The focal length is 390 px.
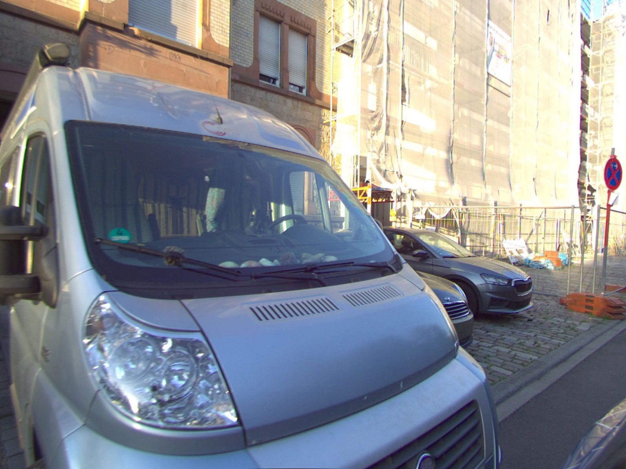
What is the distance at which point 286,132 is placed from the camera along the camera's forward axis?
273 centimetres

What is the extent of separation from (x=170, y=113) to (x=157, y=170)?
194 centimetres

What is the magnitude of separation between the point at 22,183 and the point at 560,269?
52.4 ft

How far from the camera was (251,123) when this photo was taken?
259 cm

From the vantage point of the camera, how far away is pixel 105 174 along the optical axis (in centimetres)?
264

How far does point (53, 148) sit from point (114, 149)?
1.31 ft

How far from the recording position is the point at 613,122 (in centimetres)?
2728

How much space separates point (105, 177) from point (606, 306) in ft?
27.3

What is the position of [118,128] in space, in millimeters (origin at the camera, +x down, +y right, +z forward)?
(-508, -973, 1890)

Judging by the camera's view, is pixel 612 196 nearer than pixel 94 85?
No

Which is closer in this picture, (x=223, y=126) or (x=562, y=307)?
(x=223, y=126)

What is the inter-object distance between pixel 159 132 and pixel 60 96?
0.49 meters

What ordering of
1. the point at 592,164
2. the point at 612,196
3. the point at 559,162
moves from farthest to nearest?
the point at 592,164, the point at 612,196, the point at 559,162

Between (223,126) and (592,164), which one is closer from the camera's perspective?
(223,126)

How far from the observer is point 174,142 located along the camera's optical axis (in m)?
2.08

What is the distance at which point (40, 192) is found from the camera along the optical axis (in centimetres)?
213

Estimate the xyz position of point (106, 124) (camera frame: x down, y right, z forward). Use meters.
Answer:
(-0.51, -1.00, 1.83)

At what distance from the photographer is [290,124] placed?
116 inches

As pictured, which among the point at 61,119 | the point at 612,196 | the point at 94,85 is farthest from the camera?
the point at 612,196

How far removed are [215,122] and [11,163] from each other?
75.2 inches

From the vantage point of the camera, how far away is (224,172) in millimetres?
3071

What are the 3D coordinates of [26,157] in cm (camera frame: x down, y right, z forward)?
(-60, -232, 303)

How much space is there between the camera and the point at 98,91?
6.48 ft
